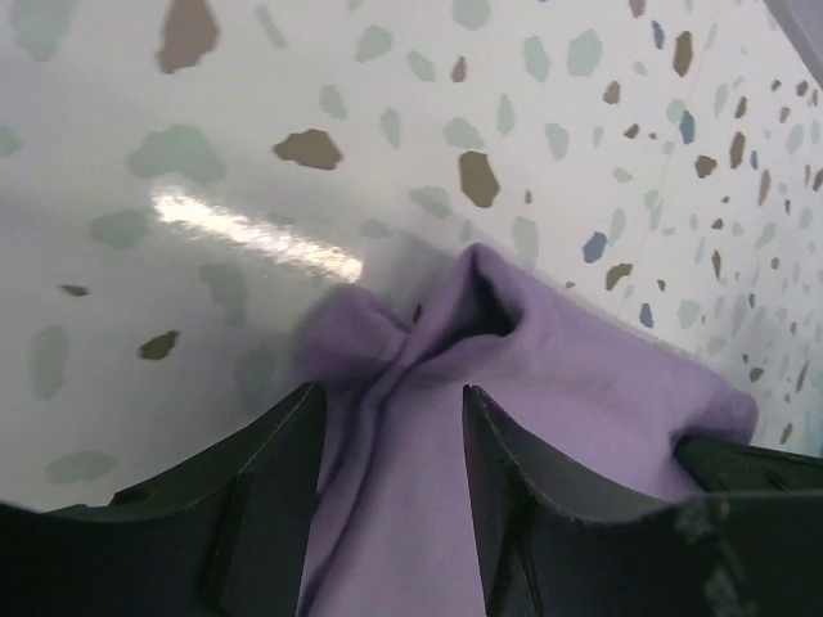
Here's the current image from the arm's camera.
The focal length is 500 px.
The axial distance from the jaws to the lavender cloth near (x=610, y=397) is 37 mm.
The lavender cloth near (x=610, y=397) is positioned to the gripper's right.
